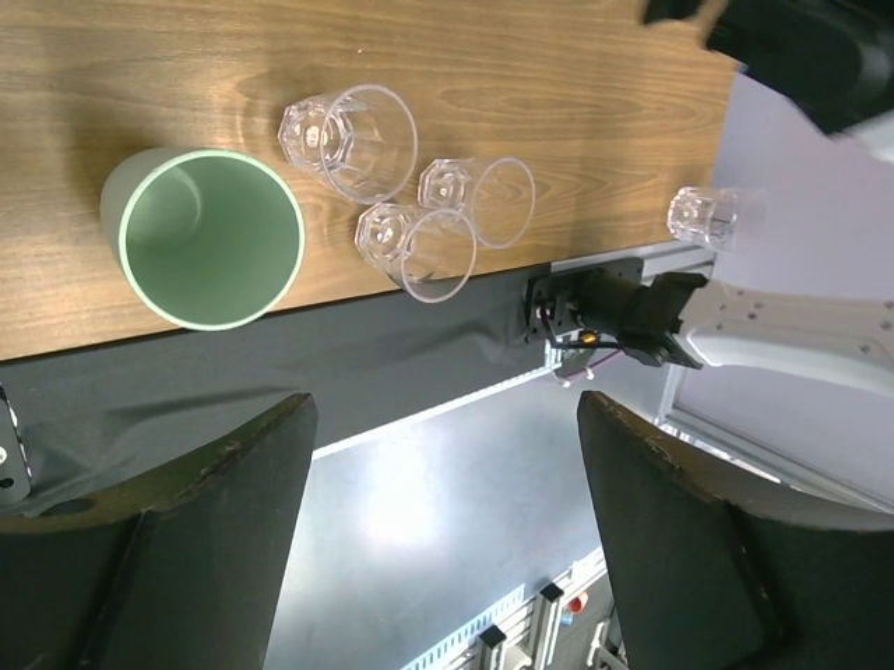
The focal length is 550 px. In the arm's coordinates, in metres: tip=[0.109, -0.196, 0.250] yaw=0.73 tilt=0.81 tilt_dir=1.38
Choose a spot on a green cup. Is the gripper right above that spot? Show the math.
Green cup: at (210, 237)
Where the gripper would land: (180, 233)
Gap right in the image ≈ 0.011 m
Gap up in the image ≈ -0.002 m
Image right, in the arm's axes = (cos(yaw), sin(yaw)) = (cos(0.73), sin(0.73)) = (0.745, 0.667)
Image up, in the arm's axes = (-sin(yaw), cos(yaw)) = (-0.667, 0.745)
Move = gap right × image right + gap up × image up = 0.011 × (0.745, 0.667) + (-0.002) × (-0.667, 0.745) = (0.010, 0.006) m
New position = tip + move = (0.109, -0.196) + (0.010, 0.006) = (0.119, -0.190) m
Length of the move = √(0.010² + 0.006²) = 0.012 m
Lined up (within 0.02 m)? 0.012 < 0.02, so yes
